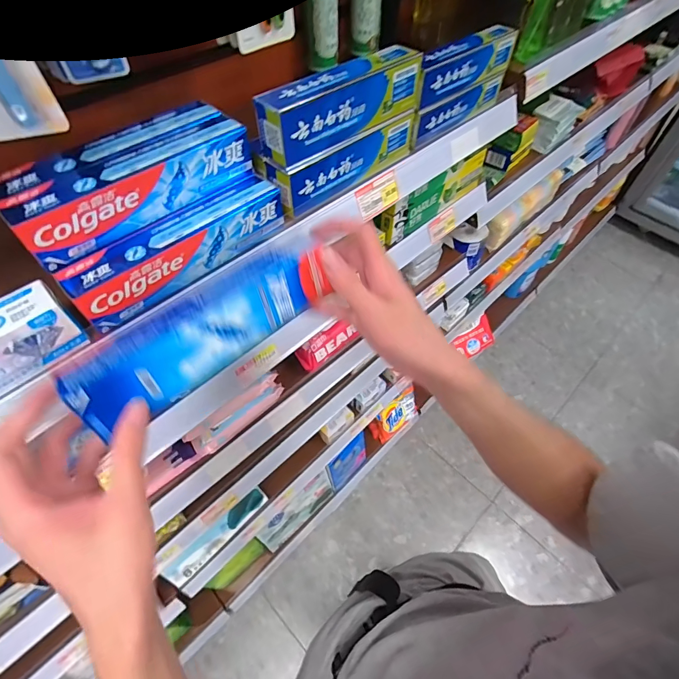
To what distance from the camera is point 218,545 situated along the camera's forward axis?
2.905ft

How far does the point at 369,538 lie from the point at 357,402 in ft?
1.922

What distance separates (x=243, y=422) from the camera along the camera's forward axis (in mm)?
618

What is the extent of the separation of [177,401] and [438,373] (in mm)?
312

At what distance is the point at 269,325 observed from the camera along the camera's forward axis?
308 mm

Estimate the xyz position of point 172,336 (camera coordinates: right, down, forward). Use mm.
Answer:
(-110, -2, 255)

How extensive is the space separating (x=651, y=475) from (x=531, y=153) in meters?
0.785

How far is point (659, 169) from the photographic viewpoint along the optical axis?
5.843 ft

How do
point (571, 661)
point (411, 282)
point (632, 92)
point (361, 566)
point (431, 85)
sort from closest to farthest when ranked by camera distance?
1. point (571, 661)
2. point (431, 85)
3. point (411, 282)
4. point (632, 92)
5. point (361, 566)

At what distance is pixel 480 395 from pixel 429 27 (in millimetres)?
728

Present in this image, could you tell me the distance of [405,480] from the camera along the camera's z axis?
1537mm

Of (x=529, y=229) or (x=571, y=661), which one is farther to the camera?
(x=529, y=229)

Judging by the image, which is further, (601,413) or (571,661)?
(601,413)

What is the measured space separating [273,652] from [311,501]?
1.579 feet

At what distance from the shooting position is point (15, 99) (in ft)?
0.854

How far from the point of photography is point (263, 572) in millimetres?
1199

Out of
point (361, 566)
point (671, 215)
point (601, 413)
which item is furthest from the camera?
point (671, 215)

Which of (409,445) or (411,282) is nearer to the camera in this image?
(411,282)

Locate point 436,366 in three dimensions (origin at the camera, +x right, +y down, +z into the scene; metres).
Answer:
(0.079, 0.022, 0.317)

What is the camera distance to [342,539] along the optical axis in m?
1.338

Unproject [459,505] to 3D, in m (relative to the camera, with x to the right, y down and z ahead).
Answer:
(0.450, 0.622, 1.456)

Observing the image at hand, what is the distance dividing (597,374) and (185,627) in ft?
5.567

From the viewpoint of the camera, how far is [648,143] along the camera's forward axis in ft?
5.400
